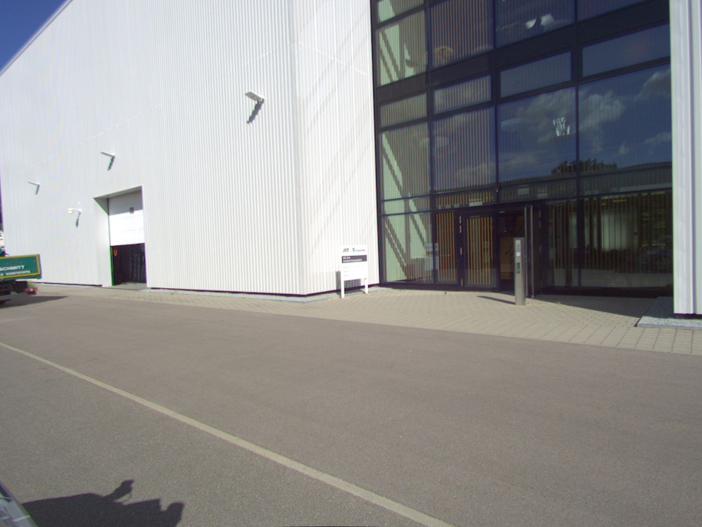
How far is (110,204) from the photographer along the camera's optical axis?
71.3 ft

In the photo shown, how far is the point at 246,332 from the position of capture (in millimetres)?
8368

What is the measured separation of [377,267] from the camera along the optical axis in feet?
50.8

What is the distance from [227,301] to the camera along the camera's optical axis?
43.9ft

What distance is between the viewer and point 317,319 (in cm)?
939

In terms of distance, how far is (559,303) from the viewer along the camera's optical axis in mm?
10495

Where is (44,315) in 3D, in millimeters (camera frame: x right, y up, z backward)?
(-9097, -1496, -12628)

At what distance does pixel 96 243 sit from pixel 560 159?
2065cm

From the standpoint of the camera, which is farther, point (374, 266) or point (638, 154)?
point (374, 266)

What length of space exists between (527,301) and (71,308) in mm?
13618

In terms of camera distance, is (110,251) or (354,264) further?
(110,251)

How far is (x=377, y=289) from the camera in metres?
15.6

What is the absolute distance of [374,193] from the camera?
1541 centimetres

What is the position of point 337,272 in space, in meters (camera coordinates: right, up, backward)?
(-0.43, -0.29, -13.74)

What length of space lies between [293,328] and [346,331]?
1.22 metres

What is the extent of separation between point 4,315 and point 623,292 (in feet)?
58.2

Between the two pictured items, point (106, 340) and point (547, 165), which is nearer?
point (106, 340)

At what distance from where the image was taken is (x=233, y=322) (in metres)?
9.56

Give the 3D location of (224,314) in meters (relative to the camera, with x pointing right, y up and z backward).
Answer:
(-3.20, -1.24, -10.93)

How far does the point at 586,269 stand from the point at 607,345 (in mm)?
6129

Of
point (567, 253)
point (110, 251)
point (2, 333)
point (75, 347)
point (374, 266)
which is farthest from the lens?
point (110, 251)

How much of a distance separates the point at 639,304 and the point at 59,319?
14236 mm

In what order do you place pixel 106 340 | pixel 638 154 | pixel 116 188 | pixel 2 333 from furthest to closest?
pixel 116 188 → pixel 638 154 → pixel 2 333 → pixel 106 340
